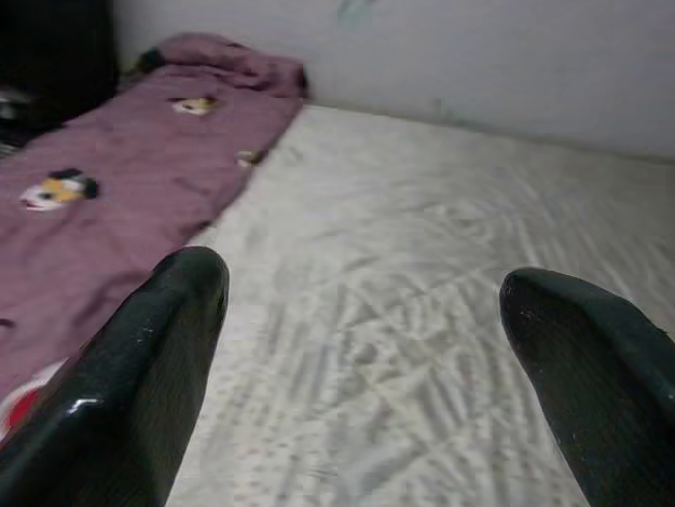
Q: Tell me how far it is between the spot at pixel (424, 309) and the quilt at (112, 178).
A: Approximately 23.3 inches.
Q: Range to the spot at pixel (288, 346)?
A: Approximately 22.0 inches.
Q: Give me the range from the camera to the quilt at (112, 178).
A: Approximately 31.2 inches.
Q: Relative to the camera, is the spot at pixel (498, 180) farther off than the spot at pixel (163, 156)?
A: Yep.
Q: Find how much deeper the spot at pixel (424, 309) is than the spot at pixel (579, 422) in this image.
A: Approximately 22.4 inches.
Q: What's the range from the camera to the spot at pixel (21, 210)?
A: Approximately 27.3 inches.
